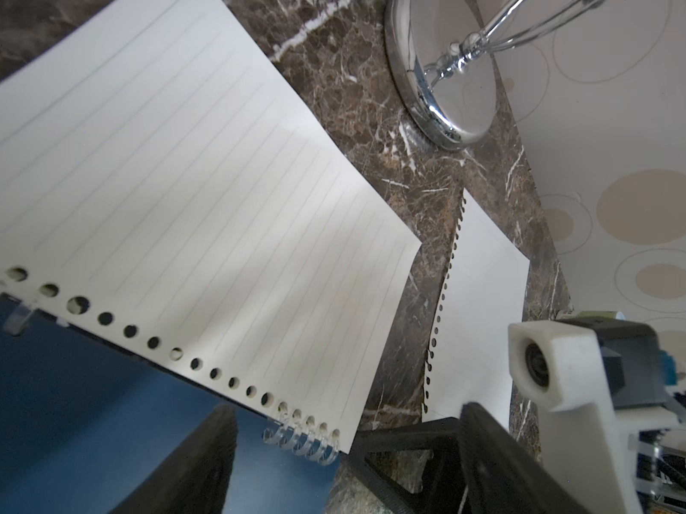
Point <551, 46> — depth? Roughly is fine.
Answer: I'd estimate 37 centimetres.
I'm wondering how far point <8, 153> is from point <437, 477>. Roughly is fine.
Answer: Roughly 25 centimetres.
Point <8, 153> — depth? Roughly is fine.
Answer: I'd say 10 centimetres.
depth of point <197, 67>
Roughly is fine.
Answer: Estimated at 15 centimetres.
